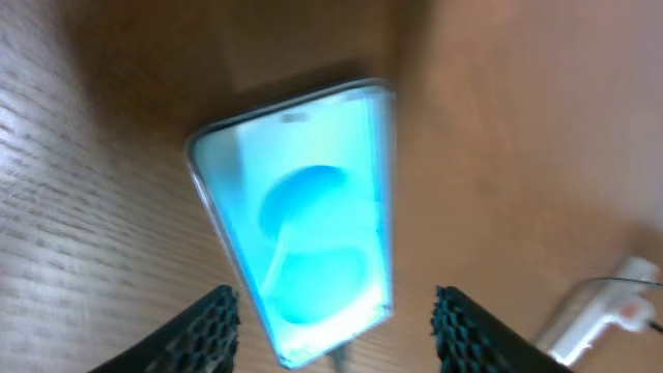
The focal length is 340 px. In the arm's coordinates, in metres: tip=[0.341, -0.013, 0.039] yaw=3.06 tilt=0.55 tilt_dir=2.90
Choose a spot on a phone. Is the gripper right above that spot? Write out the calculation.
Phone: pixel (291, 161)
Where the gripper would land: (272, 225)
Error right in the image ≈ 0.009 m
Error up in the image ≈ 0.025 m
Image right, in the arm's axes = (cos(yaw), sin(yaw)) = (cos(3.06), sin(3.06)) = (-0.997, 0.082)
Image up, in the arm's axes = (-sin(yaw), cos(yaw)) = (-0.082, -0.997)
Move = error right × image right + error up × image up = 0.009 × (-0.997, 0.082) + 0.025 × (-0.082, -0.997) = (-0.011, -0.024) m
Goal = tip + move = (0.341, -0.013) + (-0.011, -0.024) = (0.330, -0.037) m
Length of the move = √((-0.011)² + (-0.024)²) = 0.026 m
Lined up (within 0.02 m)? 0.026 ≥ 0.02, so no
